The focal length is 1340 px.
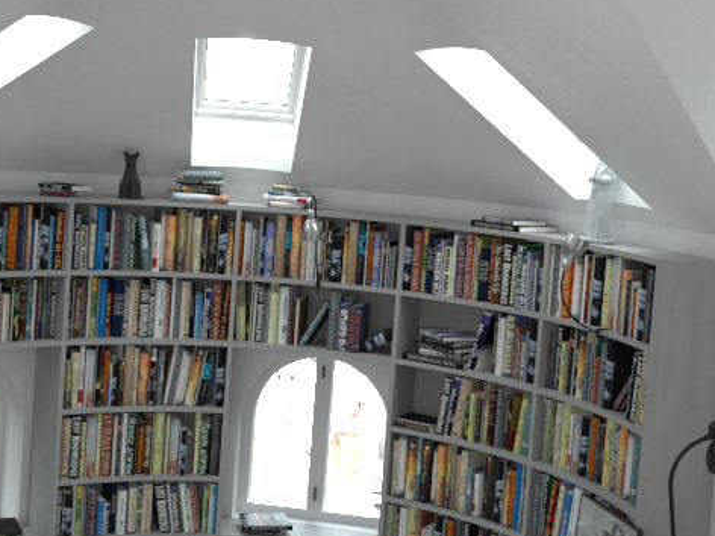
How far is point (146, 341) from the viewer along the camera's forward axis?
7460mm

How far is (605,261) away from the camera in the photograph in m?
6.53

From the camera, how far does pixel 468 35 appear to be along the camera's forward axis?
5.78 m

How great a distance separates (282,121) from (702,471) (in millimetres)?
3067

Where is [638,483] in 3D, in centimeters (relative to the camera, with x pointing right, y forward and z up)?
(126, 607, -96)

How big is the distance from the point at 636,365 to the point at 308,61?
222 cm

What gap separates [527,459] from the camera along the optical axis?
6.95 metres

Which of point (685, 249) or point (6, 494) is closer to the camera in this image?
point (685, 249)

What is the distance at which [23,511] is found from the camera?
7610mm

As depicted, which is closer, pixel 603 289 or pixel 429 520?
pixel 603 289

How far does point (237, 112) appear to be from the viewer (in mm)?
7590

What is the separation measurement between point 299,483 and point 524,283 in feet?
84.0

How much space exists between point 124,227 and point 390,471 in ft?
6.55

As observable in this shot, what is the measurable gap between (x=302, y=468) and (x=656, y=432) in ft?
86.4

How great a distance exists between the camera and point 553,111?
6.03 meters

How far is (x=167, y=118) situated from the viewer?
715 cm

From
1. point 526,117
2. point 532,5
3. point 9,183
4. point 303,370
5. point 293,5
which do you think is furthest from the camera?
point 303,370

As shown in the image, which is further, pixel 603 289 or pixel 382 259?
pixel 382 259

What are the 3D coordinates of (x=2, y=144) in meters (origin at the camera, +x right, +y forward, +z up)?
(-1.85, 6.96, 0.64)

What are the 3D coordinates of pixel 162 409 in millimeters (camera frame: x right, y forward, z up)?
(-1089, 7541, -789)

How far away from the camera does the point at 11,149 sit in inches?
277

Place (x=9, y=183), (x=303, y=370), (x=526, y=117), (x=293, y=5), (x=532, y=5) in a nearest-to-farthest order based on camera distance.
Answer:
(x=532, y=5) → (x=293, y=5) → (x=526, y=117) → (x=9, y=183) → (x=303, y=370)

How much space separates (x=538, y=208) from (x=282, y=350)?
64.5 inches
